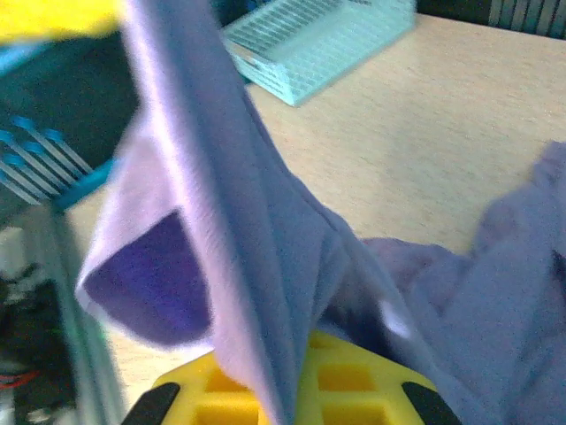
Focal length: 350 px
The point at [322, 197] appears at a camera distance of 42.7 centimeters.
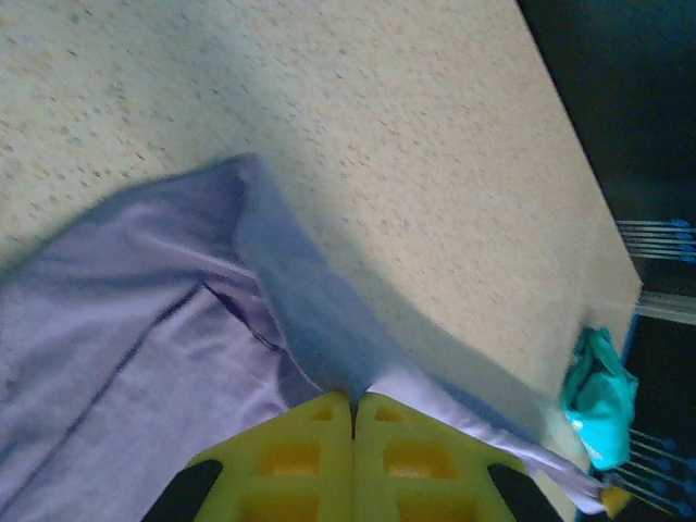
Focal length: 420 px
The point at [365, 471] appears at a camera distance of 6.1 centimeters.
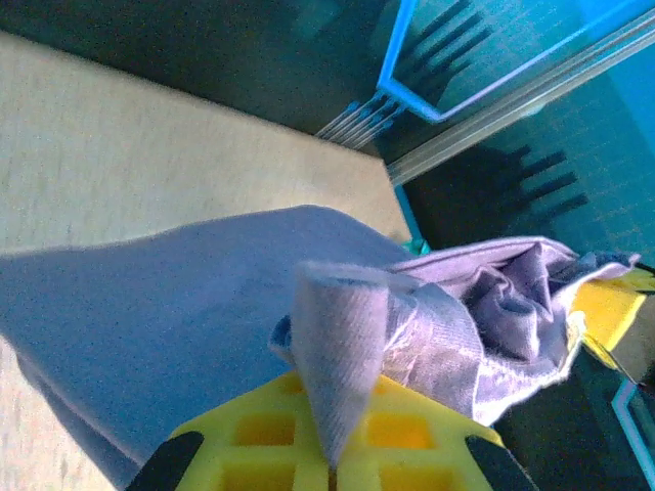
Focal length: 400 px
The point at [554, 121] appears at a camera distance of 71.0 centimeters.
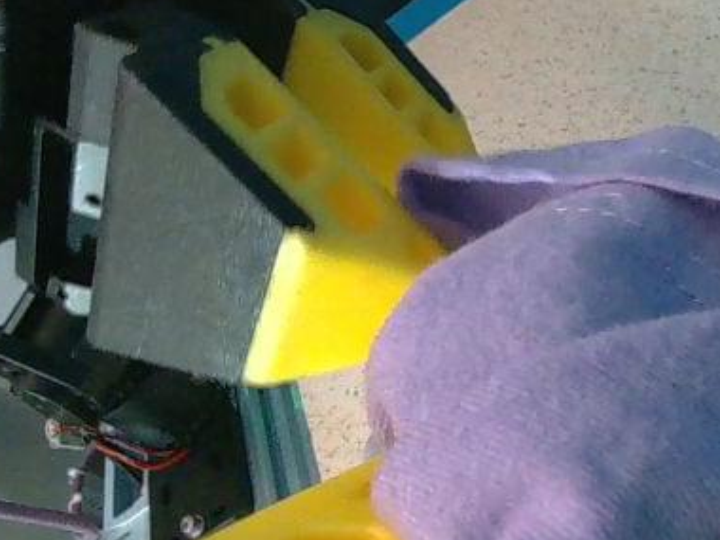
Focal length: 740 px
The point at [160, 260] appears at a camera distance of 12.3 centimeters.
